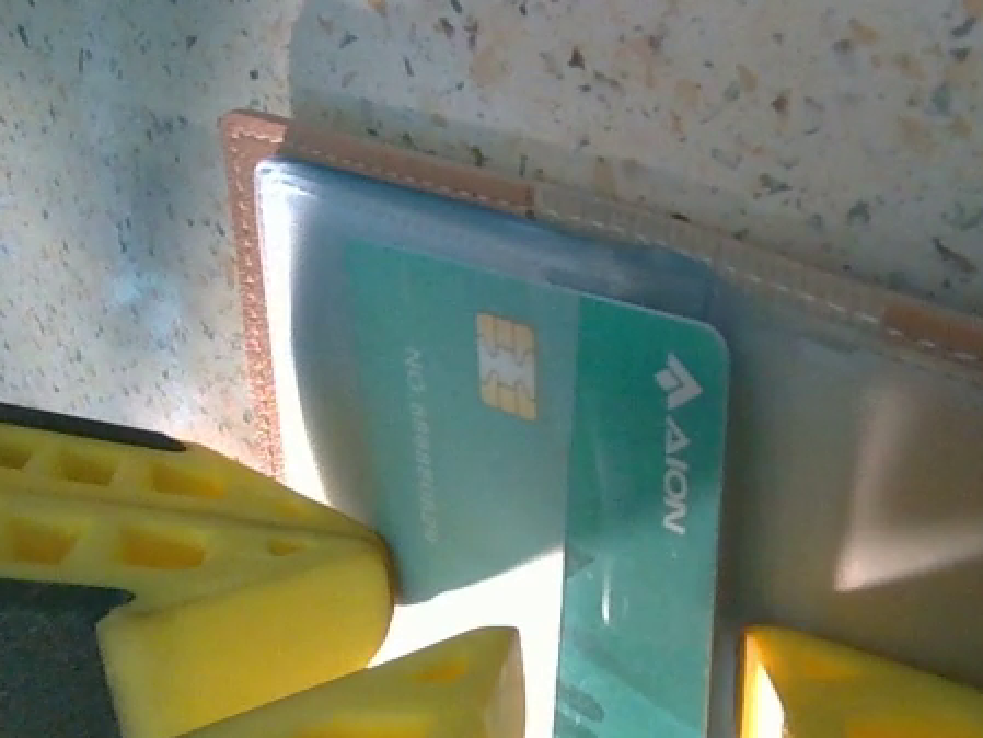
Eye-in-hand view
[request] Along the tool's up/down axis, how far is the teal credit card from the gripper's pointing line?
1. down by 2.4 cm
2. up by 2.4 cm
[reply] 2. up by 2.4 cm
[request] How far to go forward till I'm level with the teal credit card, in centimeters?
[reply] 1.3 cm
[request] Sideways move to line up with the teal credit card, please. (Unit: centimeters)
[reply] left by 1.0 cm
